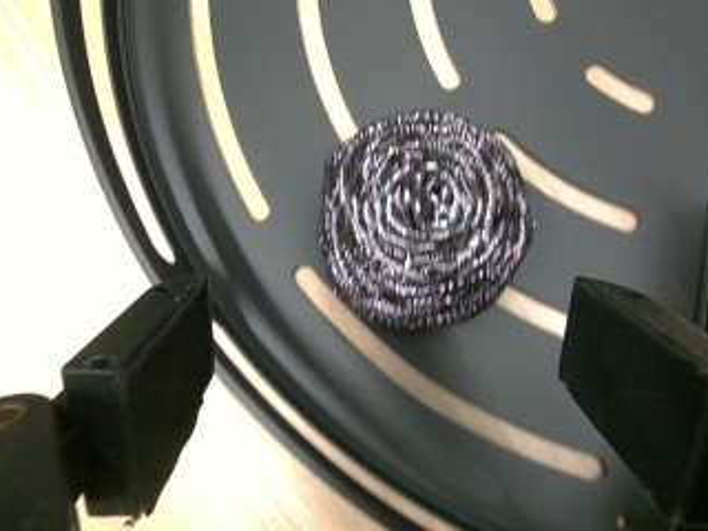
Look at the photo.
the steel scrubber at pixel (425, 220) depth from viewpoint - 128 millimetres
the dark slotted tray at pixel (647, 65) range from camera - 168 millimetres
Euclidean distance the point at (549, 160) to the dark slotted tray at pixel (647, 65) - 47 millimetres
